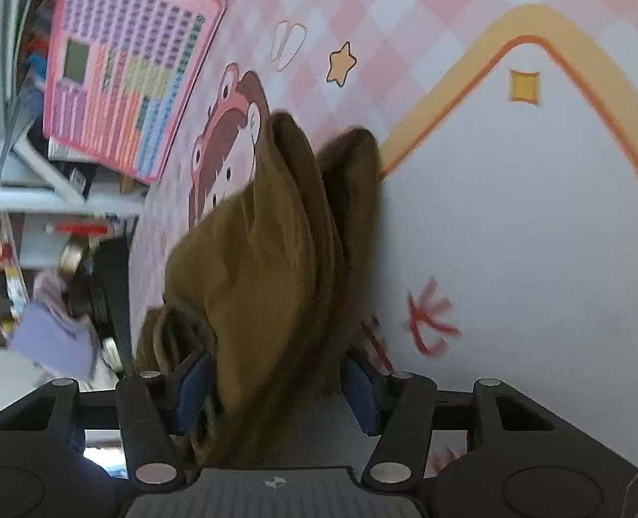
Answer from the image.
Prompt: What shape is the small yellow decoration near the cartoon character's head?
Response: It is a five-pointed star.

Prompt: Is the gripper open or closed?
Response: Open

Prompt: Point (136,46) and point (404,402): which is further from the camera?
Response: Point (136,46)

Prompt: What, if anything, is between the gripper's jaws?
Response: A brown cloth

